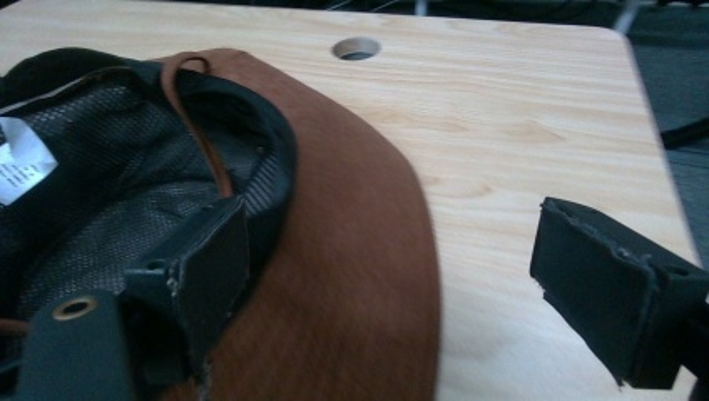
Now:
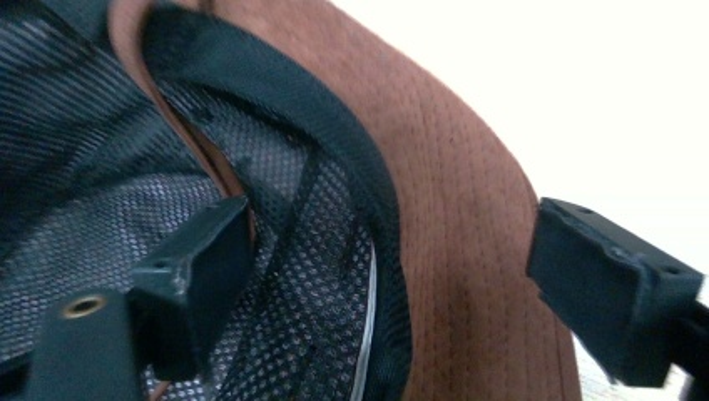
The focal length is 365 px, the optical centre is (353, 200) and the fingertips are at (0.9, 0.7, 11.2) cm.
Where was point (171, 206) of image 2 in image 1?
[182, 201]
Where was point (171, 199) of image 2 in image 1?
[182, 197]
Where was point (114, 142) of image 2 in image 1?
[149, 160]
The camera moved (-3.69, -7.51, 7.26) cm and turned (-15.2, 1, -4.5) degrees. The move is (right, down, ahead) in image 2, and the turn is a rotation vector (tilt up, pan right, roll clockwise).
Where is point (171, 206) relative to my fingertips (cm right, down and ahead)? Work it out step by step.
Same point in image 1: (182, 201)
Lens distortion: small
Corrected for the turn = (182, 201) rotated by (15.2, -1, 4.5) degrees = (171, 87)
Disparity in y = 87 − 206 = -119 px
Pixels from centre = 87 − 200 = -113 px
Depth = (focal length × move down − pixels from centre × move ahead) / disparity = (365 × (-7.51) − (-113) × 7.26) / (-119) = (-2741.15 − (-820.38)) / (-119) = -1920.77 / (-119) = 16.1 cm
Right of the camera = (x − centre x) × depth / focal length = (171 − 353) × 16.1 / 365 = -8.0 cm
Down from the camera = (y − centre y) × depth / focal length = (206 − 200) × 16.1 / 365 = 0.3 cm
From the fingertips = (right, down, depth) − fingertips = (-8.0, 0.3, 16.1) − (0.9, 0.7, 11.2) = (-8.9, -0.4, 4.9) cm
Between the fingers? no
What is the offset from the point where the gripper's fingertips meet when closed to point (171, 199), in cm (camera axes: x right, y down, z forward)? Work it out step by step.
Same point in image 1: (182, 197)
Lens distortion: small
Corrected for the turn = (182, 197) rotated by (15.2, -1, 4.5) degrees = (171, 83)
Disparity in y = 83 − 199 = -116 px
Pixels from centre = 83 − 200 = -117 px
Depth = (focal length × move down − pixels from centre × move ahead) / disparity = (365 × (-7.51) − (-117) × 7.26) / (-116) = (-2741.15 − (-849.42)) / (-116) = -1891.73 / (-116) = 16.3 cm
Right of the camera = (x − centre x) × depth / focal length = (171 − 353) × 16.3 / 365 = -8.1 cm
Down from the camera = (y − centre y) × depth / focal length = (199 − 200) × 16.3 / 365 = 0.0 cm
From the fingertips = (right, down, depth) − fingertips = (-8.1, 0.0, 16.3) − (0.9, 0.7, 11.2) = (-9.0, -0.7, 5.1) cm
Between the fingers? no
